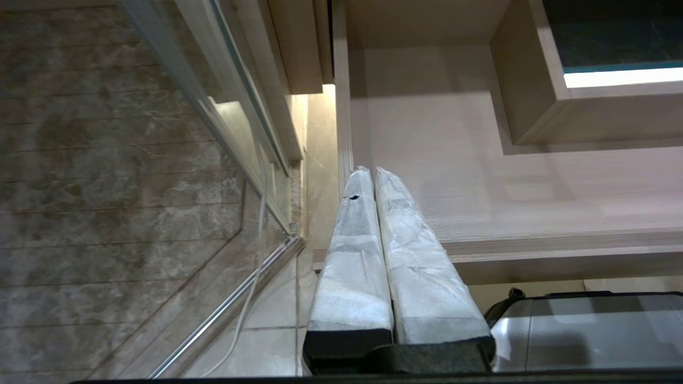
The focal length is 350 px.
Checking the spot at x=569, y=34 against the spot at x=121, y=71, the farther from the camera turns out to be the spot at x=121, y=71.
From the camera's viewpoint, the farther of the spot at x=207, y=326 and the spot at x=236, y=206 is the spot at x=236, y=206.
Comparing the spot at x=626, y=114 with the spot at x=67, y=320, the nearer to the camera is the spot at x=626, y=114.
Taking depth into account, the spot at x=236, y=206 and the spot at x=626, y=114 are 27.0 in apart.
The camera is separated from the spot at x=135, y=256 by 27.8 in.
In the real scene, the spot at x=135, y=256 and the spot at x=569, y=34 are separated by 37.4 in, point to point.
